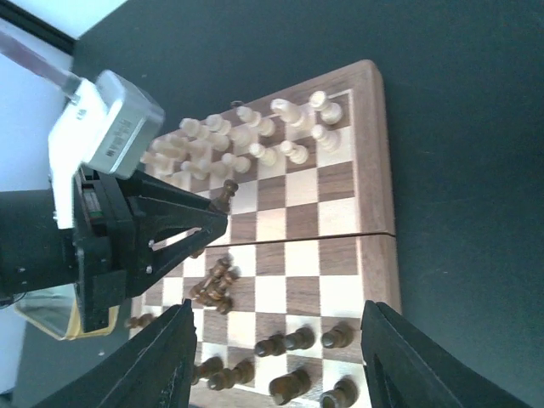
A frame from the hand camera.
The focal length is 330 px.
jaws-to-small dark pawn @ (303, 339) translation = right by 1 inch, then down by 5 inches, then forward by 4 inches
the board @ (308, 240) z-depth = 11 inches
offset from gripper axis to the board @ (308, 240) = right by 1 inch, then down by 3 inches
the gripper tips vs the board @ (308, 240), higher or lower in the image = lower
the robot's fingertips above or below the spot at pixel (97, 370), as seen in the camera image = above
